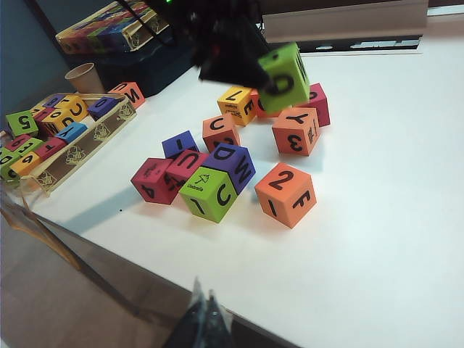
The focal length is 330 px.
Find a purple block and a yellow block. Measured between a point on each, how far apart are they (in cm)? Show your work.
Purple block: at (230, 159), depth ~ 45.8 cm
Yellow block: at (235, 101), depth ~ 56.8 cm
Difference across the image ~ 10.4 cm
Depth difference = 56.8 - 45.8 = 11.0 cm
Straight-line distance = sqrt(difference across the image**2 + depth difference**2) = sqrt(10.4**2 + 11.0**2) = 15.1 cm
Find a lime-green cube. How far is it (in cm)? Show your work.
Pixel: (208, 193)
Edges: (189, 178), (229, 207)
Apparent size = sqrt((229 - 189)**2 + (207 - 178)**2) = 49 px
True size ~ 6.8 cm
Distance from the camera = focal length * true size / apparent size = 330 * 6.8 / 49 = 45.8 cm
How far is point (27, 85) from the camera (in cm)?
289.1
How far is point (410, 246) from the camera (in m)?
0.34
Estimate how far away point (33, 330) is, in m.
1.35
